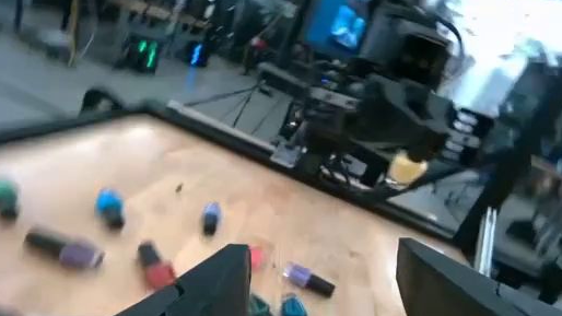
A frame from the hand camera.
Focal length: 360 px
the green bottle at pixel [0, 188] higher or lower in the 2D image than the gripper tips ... Higher.
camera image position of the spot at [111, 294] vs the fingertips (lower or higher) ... Lower.
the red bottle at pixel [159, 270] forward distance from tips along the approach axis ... 18 cm.
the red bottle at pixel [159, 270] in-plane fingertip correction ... Left: 13 cm and down: 12 cm.
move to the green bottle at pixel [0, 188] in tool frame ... Left: 28 cm, down: 6 cm and forward: 21 cm.
